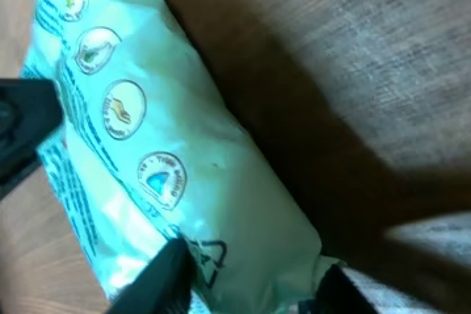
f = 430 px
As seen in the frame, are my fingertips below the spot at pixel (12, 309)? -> No.
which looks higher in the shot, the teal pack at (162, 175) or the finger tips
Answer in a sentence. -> In the shot, the teal pack at (162, 175) appears higher than the finger tips.
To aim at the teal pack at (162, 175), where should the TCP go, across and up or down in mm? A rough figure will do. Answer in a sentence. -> The planar move that aligns the end effector with the teal pack at (162, 175) is 17 mm to the left and 19 mm up.
